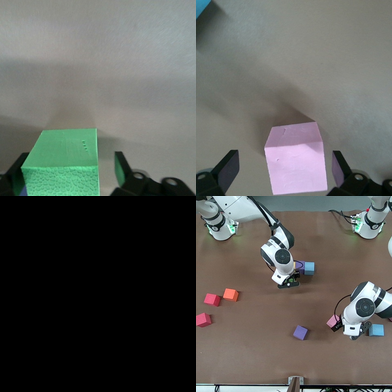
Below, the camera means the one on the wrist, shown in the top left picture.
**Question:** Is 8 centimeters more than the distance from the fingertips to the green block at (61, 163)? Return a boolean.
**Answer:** True

